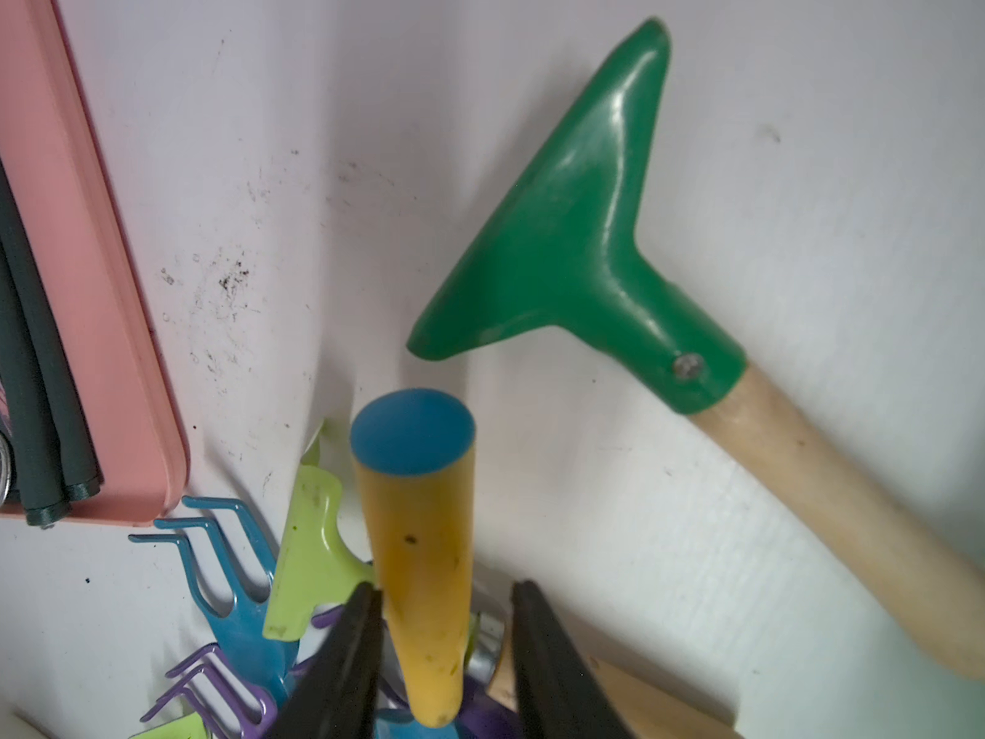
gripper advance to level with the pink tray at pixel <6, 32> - 15.4 centimetres
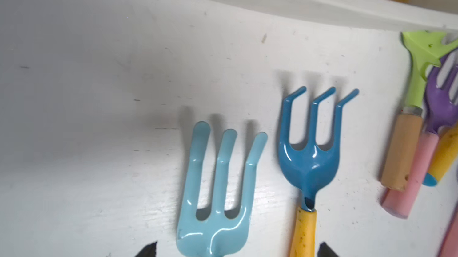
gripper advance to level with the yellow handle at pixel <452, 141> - 16.6 centimetres
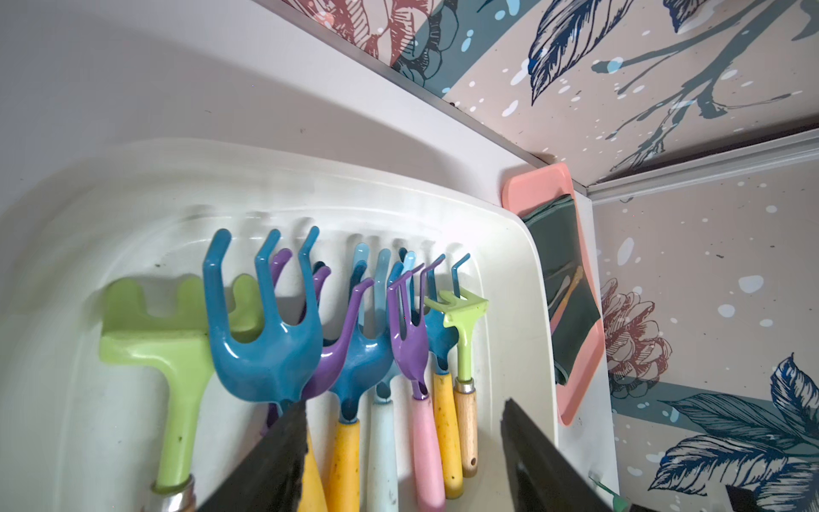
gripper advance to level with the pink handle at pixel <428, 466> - 7.7 centimetres
